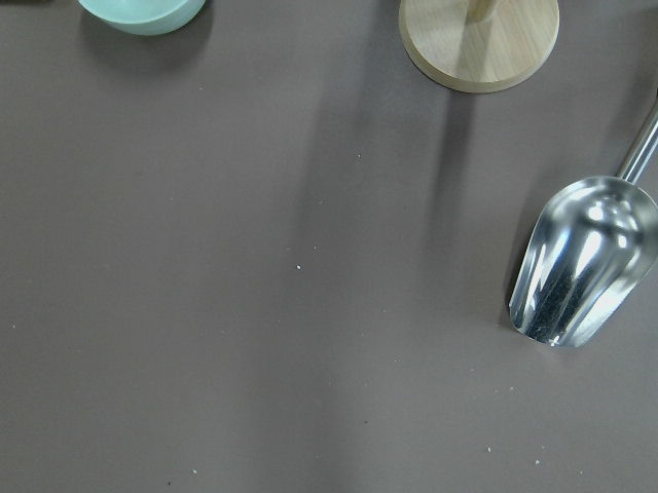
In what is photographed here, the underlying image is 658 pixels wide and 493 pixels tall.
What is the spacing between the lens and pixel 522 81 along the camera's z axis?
0.45 m

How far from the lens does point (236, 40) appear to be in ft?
1.54

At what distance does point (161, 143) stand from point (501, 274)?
341mm

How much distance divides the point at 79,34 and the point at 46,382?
34.3 cm

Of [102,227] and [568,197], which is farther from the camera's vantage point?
[102,227]

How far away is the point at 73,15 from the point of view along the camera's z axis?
48.4cm

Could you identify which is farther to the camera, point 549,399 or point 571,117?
point 571,117

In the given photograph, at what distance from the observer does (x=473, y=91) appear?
447 mm

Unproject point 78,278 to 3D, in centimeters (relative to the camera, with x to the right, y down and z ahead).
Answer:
(-23.5, 3.2, 44.5)

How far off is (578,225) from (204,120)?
0.35m

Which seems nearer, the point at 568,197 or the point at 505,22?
the point at 568,197

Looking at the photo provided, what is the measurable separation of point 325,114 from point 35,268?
1.020 ft

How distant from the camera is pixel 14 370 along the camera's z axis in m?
0.43

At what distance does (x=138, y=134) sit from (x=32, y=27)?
6.60 inches

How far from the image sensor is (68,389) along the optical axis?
0.43 meters

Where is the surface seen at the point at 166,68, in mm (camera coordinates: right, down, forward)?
(-162, -175, 470)

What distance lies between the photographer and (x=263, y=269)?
0.44 meters

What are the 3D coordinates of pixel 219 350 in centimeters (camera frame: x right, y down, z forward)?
(-10.0, 9.5, 42.8)

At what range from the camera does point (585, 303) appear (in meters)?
0.40

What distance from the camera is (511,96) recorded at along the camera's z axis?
0.45 meters

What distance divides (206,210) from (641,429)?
16.81 inches
